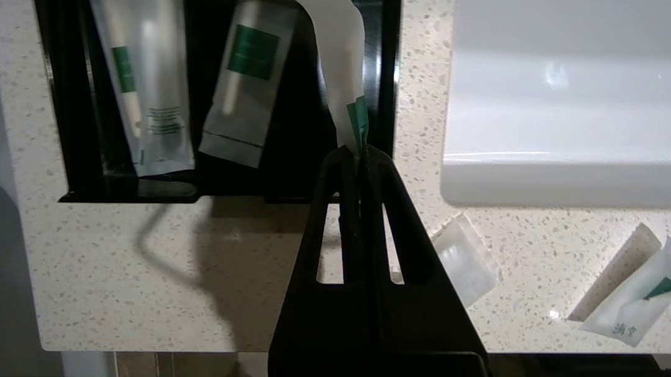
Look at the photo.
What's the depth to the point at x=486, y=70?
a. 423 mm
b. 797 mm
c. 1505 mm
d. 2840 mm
a
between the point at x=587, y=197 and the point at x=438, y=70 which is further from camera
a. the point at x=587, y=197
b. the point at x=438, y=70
a
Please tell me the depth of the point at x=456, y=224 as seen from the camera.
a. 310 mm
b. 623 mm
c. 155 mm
a
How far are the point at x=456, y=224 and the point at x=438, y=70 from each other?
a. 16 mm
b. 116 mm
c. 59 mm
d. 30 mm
b
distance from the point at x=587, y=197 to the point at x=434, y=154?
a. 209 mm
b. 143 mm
b
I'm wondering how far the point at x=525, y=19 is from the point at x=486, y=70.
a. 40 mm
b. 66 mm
b
